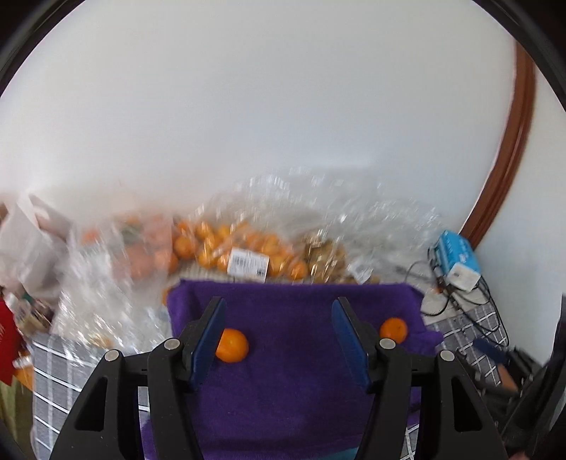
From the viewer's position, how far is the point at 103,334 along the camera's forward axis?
18.8 centimetres

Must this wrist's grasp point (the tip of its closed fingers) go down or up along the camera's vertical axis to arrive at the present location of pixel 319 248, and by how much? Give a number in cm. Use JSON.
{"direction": "up", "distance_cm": 3.0}

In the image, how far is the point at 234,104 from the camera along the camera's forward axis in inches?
10.35

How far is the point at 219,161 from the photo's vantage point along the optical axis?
1.043 feet

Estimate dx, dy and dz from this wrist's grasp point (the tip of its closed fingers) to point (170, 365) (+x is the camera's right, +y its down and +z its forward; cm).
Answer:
(-3.7, 0.6, -7.1)

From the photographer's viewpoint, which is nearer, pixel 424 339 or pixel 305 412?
pixel 305 412

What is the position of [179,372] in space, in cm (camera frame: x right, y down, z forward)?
(-3.4, 4.4, 6.0)

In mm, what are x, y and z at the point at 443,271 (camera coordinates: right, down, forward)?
(378, 61, 394)

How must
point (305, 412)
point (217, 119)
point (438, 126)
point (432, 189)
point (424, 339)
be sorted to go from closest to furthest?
point (305, 412)
point (424, 339)
point (217, 119)
point (438, 126)
point (432, 189)

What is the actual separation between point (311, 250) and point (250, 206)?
4.63 inches

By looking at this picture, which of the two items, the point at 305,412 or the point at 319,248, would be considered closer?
the point at 305,412

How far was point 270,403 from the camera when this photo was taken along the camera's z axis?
19.1 cm

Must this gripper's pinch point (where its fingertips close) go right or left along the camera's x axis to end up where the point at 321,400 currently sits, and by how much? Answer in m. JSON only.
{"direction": "right", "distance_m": 0.048}

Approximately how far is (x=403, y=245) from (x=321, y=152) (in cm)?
23.7

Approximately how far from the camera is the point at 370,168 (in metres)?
0.354

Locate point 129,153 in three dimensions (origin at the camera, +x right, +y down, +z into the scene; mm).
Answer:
(-250, -154, 275)

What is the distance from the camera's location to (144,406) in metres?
0.154

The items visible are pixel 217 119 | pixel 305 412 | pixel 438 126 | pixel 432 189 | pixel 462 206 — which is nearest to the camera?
pixel 305 412

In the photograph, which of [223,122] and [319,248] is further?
[319,248]

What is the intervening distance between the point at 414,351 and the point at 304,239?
9.90 inches

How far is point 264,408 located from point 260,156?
34.3 cm

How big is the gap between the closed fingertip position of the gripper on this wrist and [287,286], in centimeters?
14.8

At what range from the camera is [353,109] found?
0.927 ft

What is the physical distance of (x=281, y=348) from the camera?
244 millimetres

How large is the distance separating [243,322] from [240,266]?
8.2 centimetres

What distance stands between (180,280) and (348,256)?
250 millimetres

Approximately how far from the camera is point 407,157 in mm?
343
